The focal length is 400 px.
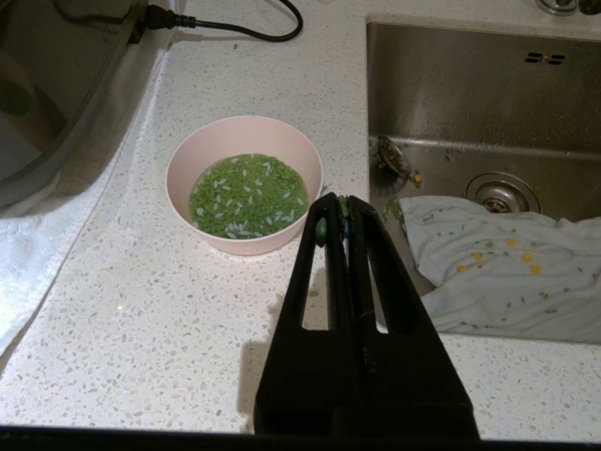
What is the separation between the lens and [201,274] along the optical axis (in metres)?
0.33

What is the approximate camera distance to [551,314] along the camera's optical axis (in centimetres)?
52.5

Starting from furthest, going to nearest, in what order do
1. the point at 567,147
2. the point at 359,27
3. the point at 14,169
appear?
the point at 567,147 > the point at 359,27 > the point at 14,169

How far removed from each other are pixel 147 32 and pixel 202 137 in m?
0.21

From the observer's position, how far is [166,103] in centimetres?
42.0

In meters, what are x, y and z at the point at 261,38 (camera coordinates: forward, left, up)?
(0.461, 0.045, 0.214)

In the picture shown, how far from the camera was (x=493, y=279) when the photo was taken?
0.53m

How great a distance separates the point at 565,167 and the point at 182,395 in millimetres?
661

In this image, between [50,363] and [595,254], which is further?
[595,254]

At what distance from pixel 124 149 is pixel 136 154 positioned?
0.56 inches

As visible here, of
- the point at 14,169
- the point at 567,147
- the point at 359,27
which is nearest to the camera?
the point at 14,169

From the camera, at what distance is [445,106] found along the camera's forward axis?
0.59m

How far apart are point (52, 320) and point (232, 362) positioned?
148 millimetres

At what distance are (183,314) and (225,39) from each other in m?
0.32

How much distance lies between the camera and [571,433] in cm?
26.8

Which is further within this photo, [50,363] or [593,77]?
[593,77]

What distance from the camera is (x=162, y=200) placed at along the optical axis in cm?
36.9

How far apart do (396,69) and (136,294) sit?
43.1cm

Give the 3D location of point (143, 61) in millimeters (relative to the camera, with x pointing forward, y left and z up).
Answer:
(444, 173, 180)

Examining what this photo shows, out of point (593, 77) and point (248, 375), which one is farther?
point (593, 77)

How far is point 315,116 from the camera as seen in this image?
0.41 meters

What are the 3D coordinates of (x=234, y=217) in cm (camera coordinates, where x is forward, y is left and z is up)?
(33.0, 5.4, 0.7)

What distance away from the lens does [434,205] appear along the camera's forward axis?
584mm
